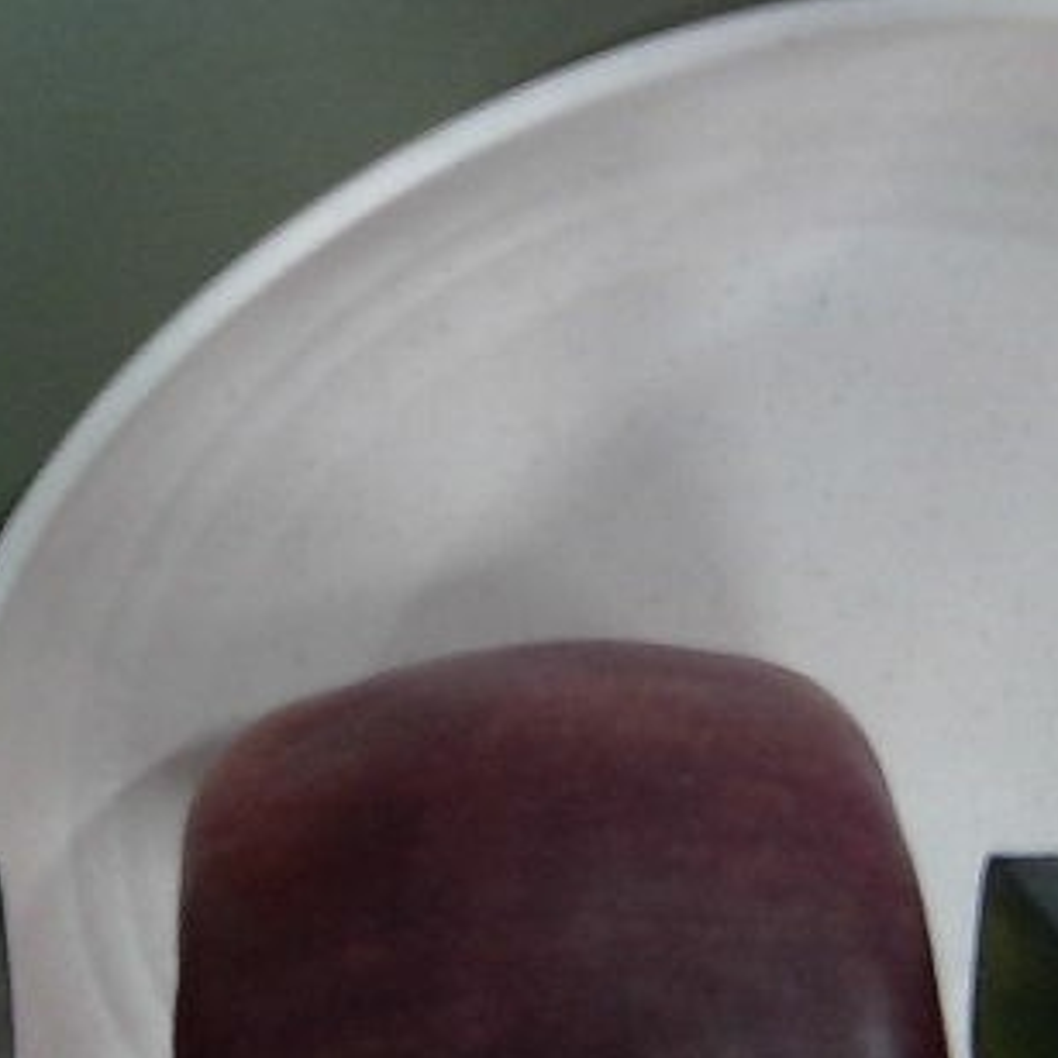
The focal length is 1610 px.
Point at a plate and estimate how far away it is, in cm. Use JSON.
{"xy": [956, 346], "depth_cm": 16.3}
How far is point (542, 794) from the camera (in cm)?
12.8
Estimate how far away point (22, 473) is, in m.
0.172
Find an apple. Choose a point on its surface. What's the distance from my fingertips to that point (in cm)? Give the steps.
Where the fingertips would meet: pixel (485, 905), depth ≈ 15.9 cm
Apple: pixel (560, 1039), depth ≈ 11.6 cm
Forward = object depth - fingertip depth = 11.6 - 15.9 = -4.3 cm
Right of the fingertips ≈ 0.2 cm
Down from the fingertips ≈ -0.1 cm
Distance = sqrt(forward^2 + right^2 + down^2) = sqrt((-4.3)^2 + 0.2^2 + (-0.1)^2) = 4.3 cm
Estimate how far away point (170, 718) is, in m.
0.177
